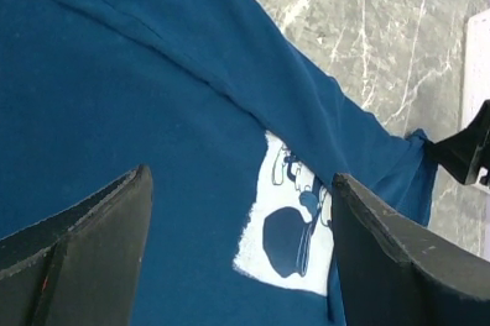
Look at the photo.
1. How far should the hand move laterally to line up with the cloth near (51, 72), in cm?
left by 11
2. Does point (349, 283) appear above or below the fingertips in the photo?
below
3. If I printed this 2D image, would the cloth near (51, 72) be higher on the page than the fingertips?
yes
